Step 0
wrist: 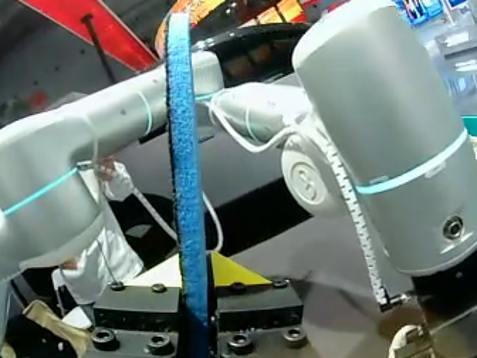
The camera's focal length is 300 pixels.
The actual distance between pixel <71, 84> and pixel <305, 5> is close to 584 cm.
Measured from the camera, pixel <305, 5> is 634 cm away.
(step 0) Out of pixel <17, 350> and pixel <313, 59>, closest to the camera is pixel <313, 59>.
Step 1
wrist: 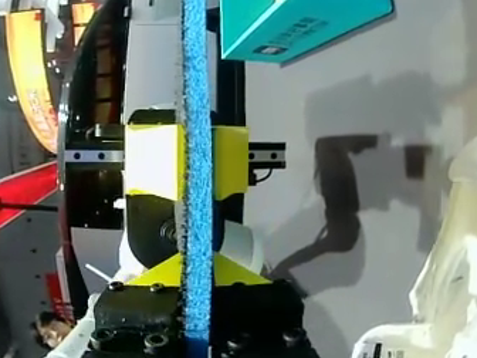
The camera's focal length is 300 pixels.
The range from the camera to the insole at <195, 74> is 7 cm.
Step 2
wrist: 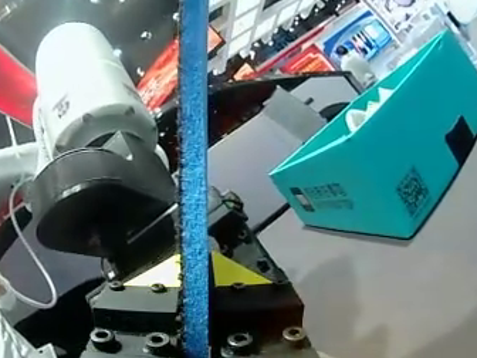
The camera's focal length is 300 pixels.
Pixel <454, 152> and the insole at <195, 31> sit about 39 cm from each other.
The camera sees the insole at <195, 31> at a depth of 7 cm.
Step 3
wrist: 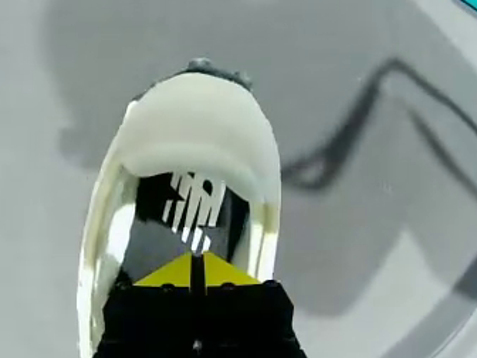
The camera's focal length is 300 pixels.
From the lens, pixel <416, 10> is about 20 cm away.
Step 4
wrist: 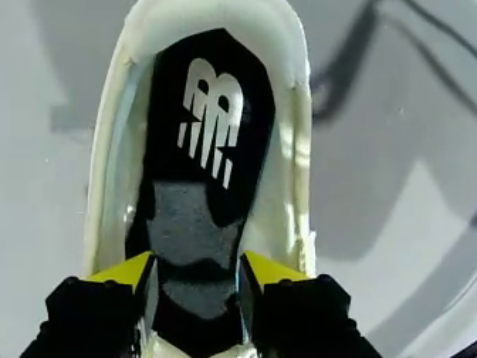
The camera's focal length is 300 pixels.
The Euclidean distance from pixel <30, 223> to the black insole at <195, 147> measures 14 cm.
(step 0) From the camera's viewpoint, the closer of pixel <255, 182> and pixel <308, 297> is pixel <308, 297>.
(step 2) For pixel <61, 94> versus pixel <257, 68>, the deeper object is pixel <257, 68>.
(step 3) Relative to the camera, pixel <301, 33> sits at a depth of 19 cm.
